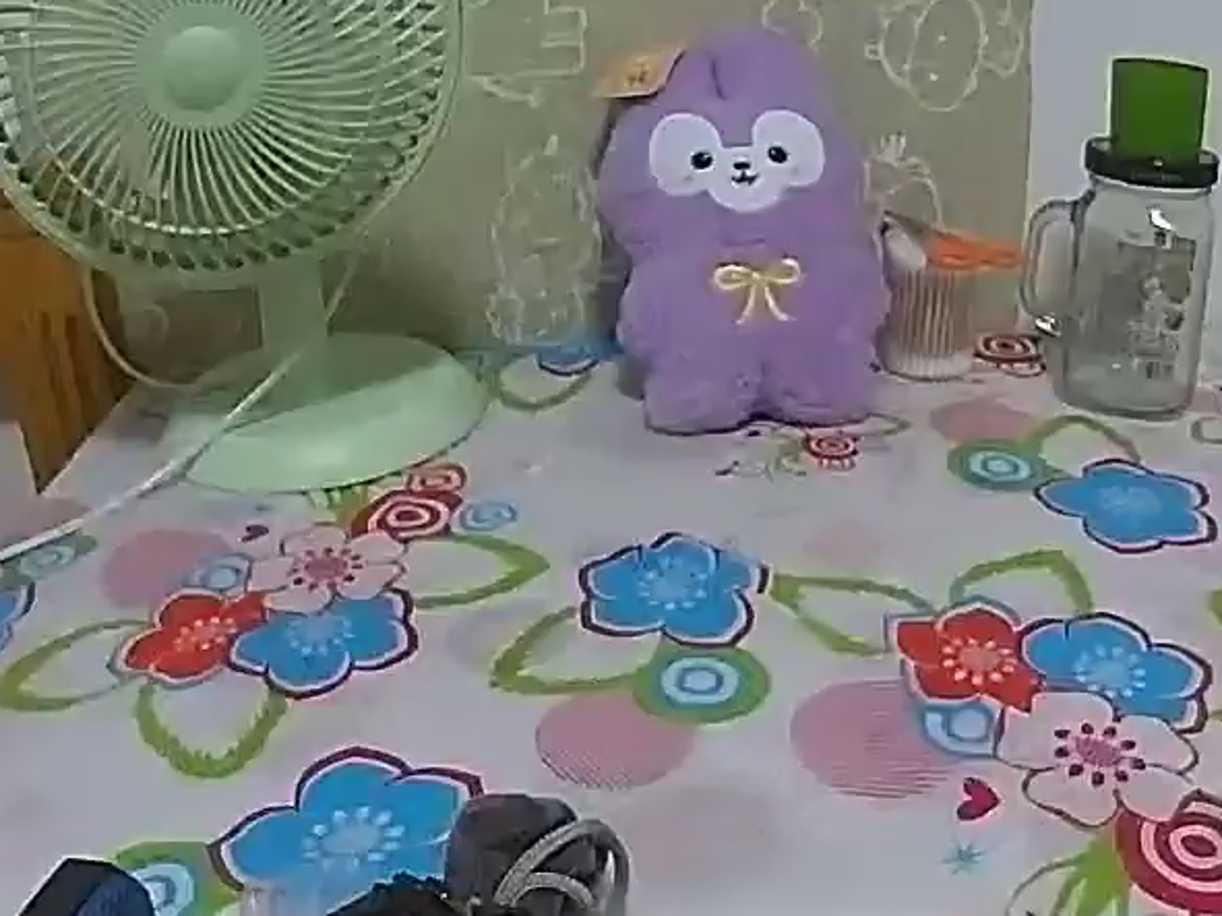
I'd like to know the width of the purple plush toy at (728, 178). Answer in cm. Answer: About 13.1 centimeters.
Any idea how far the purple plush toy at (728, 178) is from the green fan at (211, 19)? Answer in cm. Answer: About 27.8 centimeters.
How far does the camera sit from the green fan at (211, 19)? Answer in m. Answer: About 0.457 meters.
